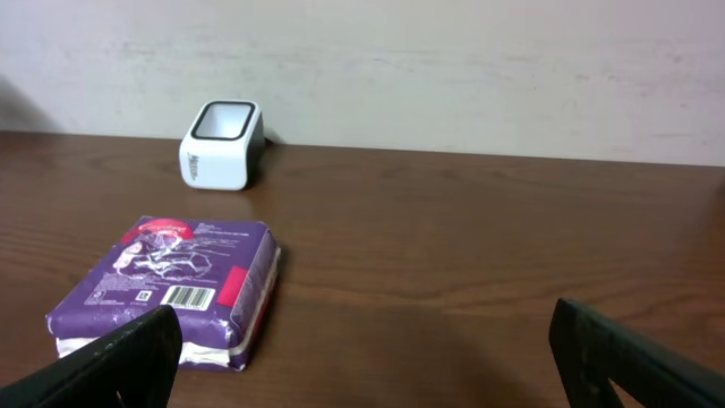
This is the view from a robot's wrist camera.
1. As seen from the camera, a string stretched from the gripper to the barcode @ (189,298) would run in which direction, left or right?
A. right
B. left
B
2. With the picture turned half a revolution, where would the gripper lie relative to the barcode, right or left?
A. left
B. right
A
